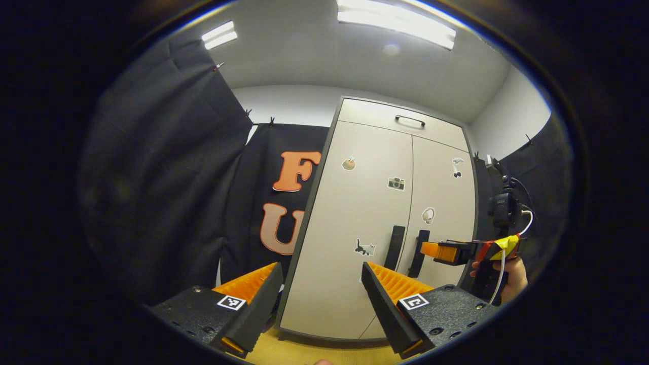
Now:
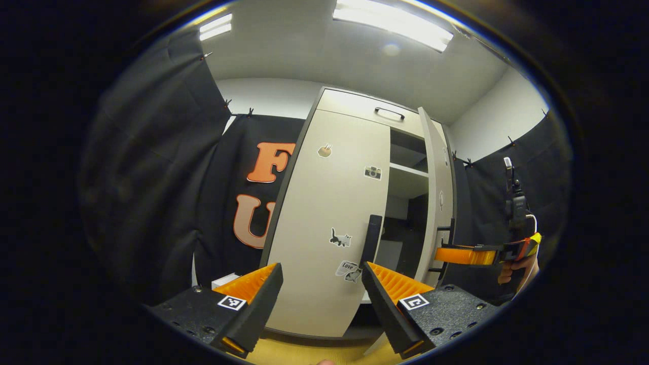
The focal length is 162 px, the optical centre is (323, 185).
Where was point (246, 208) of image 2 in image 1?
[272, 216]
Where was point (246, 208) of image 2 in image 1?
[273, 216]
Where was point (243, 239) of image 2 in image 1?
[269, 246]
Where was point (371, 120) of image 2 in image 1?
[393, 130]
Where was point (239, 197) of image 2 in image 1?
[265, 206]
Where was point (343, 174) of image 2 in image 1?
[367, 185]
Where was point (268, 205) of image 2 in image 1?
[295, 213]
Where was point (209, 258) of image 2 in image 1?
[235, 265]
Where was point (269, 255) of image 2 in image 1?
[297, 262]
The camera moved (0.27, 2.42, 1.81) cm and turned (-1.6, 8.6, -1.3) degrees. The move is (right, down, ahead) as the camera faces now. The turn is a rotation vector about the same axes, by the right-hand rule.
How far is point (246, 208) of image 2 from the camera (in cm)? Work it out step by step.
Same point in image 1: (273, 216)
Lens distortion: too large to triangulate
Estimated depth ≈ 79.5 cm
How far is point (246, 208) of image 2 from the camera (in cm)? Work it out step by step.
Same point in image 1: (273, 216)
Lens distortion: small
With the camera's turn undone = (273, 216) rotated by (1.6, -8.6, 1.3) degrees = (244, 212)
Disparity in y = 212 - 208 = 4 px, too small to triangulate
Estimated depth ≈ 79.5 cm
